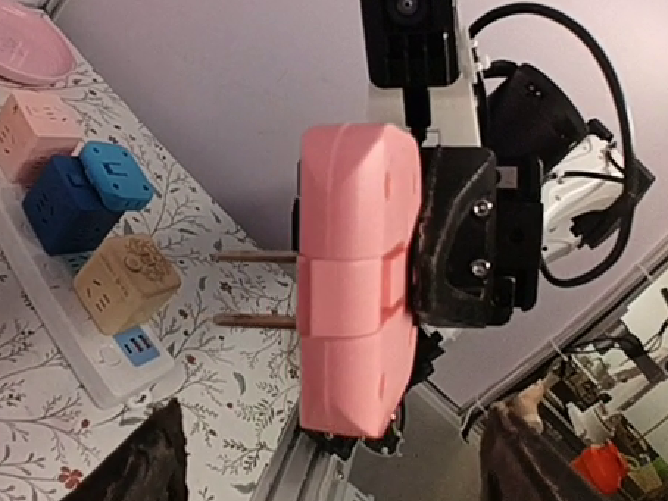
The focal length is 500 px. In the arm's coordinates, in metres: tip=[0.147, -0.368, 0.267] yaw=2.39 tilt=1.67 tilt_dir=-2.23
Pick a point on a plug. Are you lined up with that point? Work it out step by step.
Plug: pixel (359, 275)
Where the gripper would land if lowered straight down: (334, 434)
Gap right in the image ≈ -0.021 m (as if seen from straight overhead; perspective puts the point's pixel right of the landing spot)
Gap up in the image ≈ 0.005 m
Image right, in the arm's axes = (cos(yaw), sin(yaw)) = (cos(2.39), sin(2.39)) = (-0.731, 0.683)
Image up, in the arm's axes = (-sin(yaw), cos(yaw)) = (-0.683, -0.731)
Move = gap right × image right + gap up × image up = -0.021 × (-0.731, 0.683) + 0.005 × (-0.683, -0.731) = (0.012, -0.018) m
Goal = tip + move = (0.147, -0.368) + (0.012, -0.018) = (0.159, -0.386) m
Distance to move = √(0.012² + (-0.018)²) = 0.022 m
Lined up (within 0.02 m)? 0.022 ≥ 0.02, so no
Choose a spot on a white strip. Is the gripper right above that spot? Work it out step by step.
White strip: pixel (28, 262)
Where the gripper would land if lowered straight down: (334, 434)
Gap right in the image ≈ -0.115 m
Gap up in the image ≈ 0.232 m
Image right, in the arm's axes = (cos(yaw), sin(yaw)) = (cos(2.39), sin(2.39)) = (-0.731, 0.683)
Image up, in the arm's axes = (-sin(yaw), cos(yaw)) = (-0.683, -0.731)
Move = gap right × image right + gap up × image up = -0.115 × (-0.731, 0.683) + 0.232 × (-0.683, -0.731) = (-0.074, -0.248) m
Goal = tip + move = (0.147, -0.368) + (-0.074, -0.248) = (0.073, -0.616) m
Distance to move = √((-0.074)² + (-0.248)²) = 0.259 m
Lined up (within 0.02 m)? 0.259 ≥ 0.02, so no
